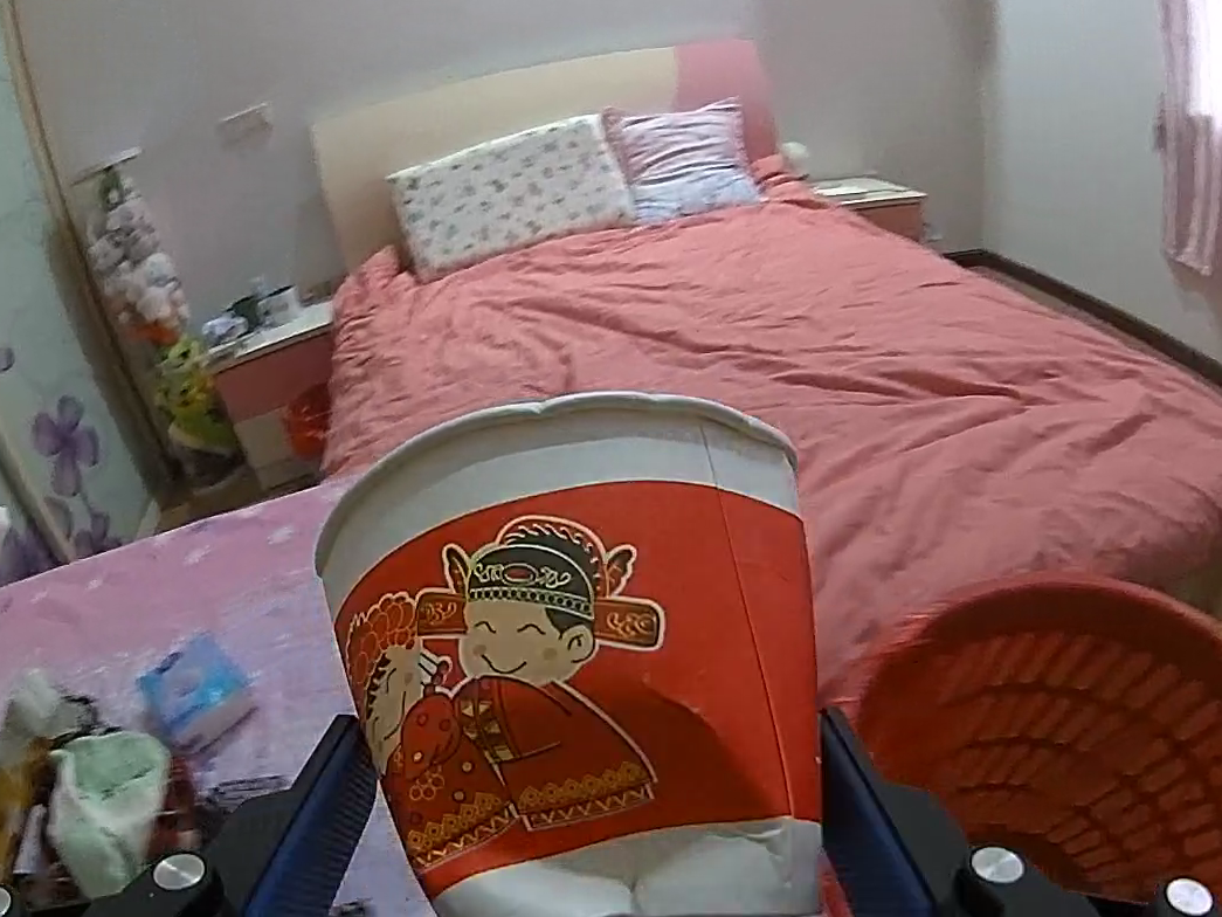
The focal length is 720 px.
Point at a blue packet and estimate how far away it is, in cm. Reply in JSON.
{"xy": [197, 687], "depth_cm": 32.8}
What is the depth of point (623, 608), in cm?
9.4
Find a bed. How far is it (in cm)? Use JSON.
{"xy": [828, 365], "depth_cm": 111.6}
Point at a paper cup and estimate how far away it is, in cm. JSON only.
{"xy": [582, 669], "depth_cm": 9.0}
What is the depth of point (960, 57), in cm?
219.0
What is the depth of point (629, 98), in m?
1.997
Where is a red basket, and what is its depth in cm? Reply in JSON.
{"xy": [1109, 739], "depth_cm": 34.8}
